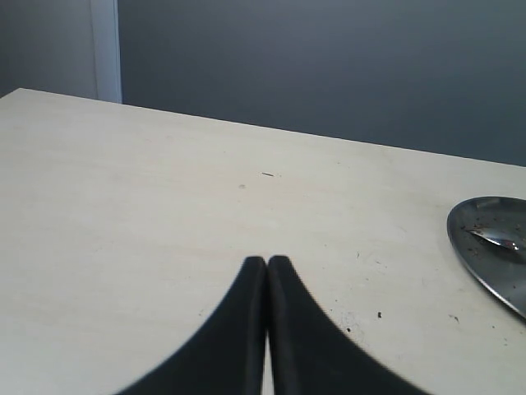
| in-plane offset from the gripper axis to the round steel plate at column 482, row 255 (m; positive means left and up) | [-0.25, -0.17] |
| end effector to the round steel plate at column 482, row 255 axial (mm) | 308 |
